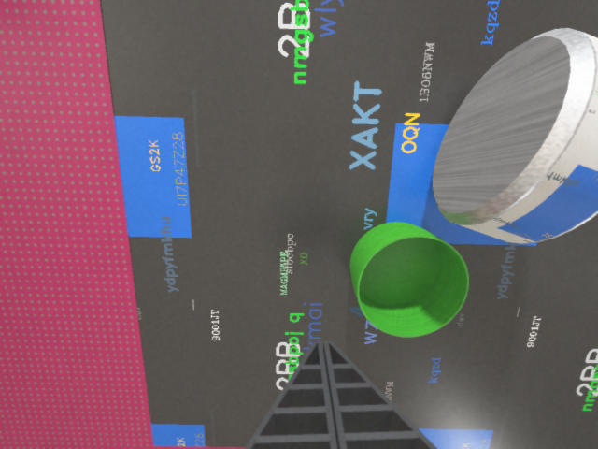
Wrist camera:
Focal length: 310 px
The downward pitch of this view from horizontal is 75 degrees.
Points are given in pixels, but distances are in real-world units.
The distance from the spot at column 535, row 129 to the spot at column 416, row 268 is 11 cm.
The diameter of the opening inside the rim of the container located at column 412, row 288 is 6 cm.
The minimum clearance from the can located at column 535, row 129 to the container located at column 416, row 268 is 1 cm.
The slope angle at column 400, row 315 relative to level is 87 degrees.
